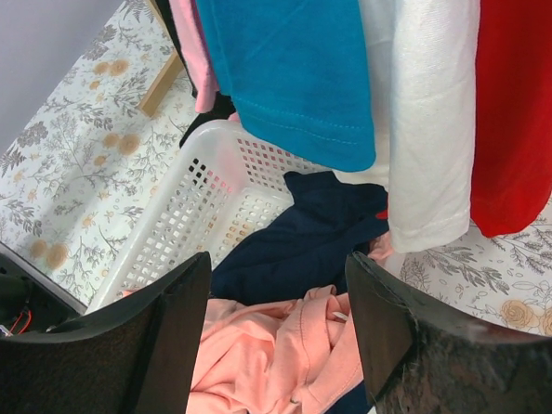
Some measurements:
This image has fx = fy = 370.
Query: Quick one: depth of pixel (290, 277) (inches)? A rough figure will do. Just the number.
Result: 15
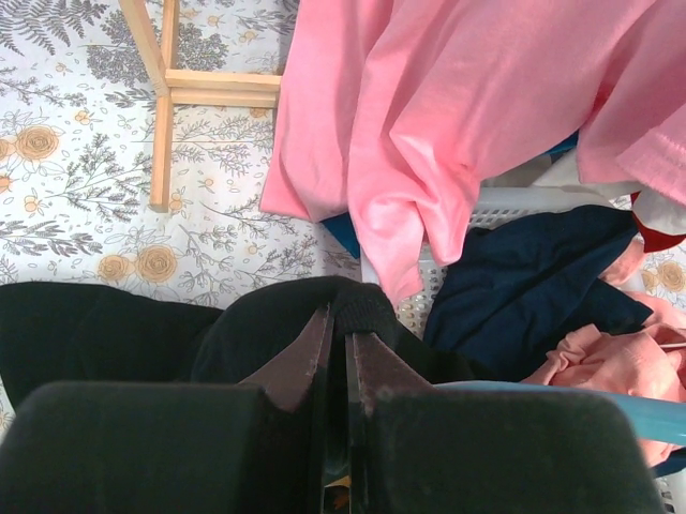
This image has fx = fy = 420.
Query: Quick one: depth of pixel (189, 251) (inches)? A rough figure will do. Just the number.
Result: 17
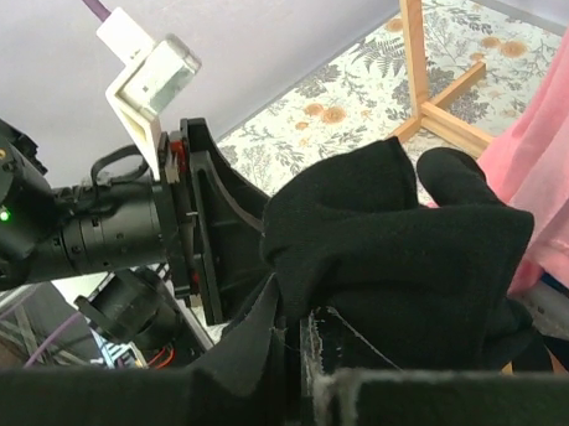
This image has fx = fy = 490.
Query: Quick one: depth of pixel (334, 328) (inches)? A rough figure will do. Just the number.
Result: 4
